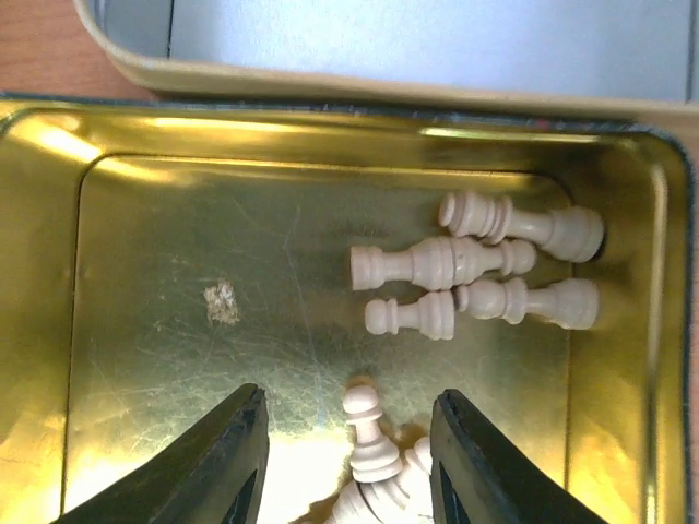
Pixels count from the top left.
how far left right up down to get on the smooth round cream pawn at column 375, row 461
Right by 0.6 cm / down by 4.5 cm.
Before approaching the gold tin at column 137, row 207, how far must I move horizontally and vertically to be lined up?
Left by 7.4 cm / up by 2.2 cm.
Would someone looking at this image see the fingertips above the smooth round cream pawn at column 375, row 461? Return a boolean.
True.
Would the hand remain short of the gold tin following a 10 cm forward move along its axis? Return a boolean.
False
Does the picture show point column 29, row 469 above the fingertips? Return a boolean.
False.
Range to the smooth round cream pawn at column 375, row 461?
13.4 cm.
